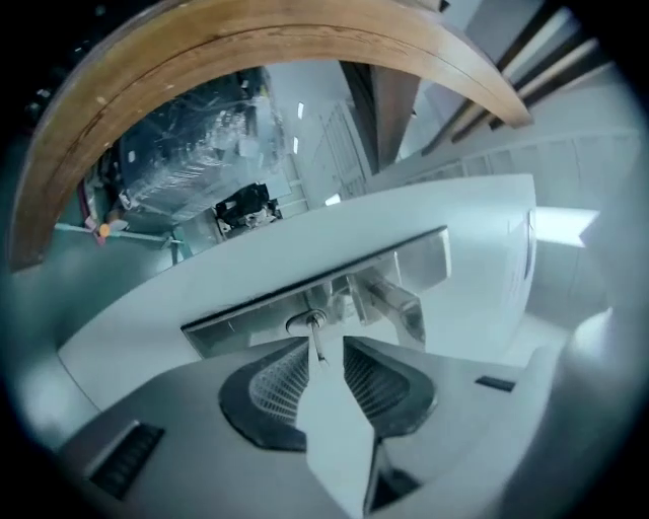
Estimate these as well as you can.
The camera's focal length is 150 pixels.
Q1. For point (260, 230) and point (429, 328), which is farther from the camera?
A1. Point (429, 328).

Q2. For this image, determine the depth of point (257, 204). (Unit: m)
A2. 2.360 m.

Q3. Straight-line distance, point (369, 179) to the handle at (393, 305)? (Unit: m)
A3. 2.546 m.

